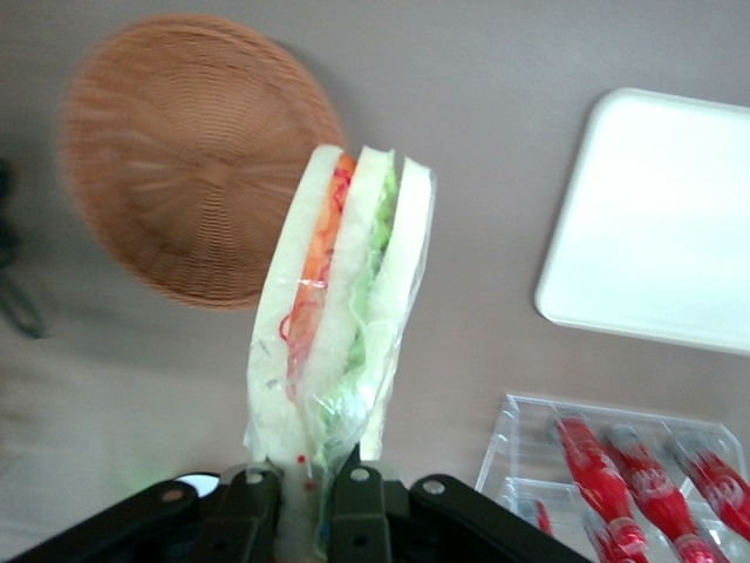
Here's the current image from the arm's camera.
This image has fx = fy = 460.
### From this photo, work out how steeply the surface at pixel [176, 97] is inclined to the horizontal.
about 9°

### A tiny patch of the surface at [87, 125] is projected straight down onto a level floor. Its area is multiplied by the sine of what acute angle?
about 36°

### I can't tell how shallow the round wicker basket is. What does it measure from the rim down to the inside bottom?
about 0.049 metres

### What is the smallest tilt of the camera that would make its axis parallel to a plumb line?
about 22°

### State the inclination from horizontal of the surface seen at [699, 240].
about 0°

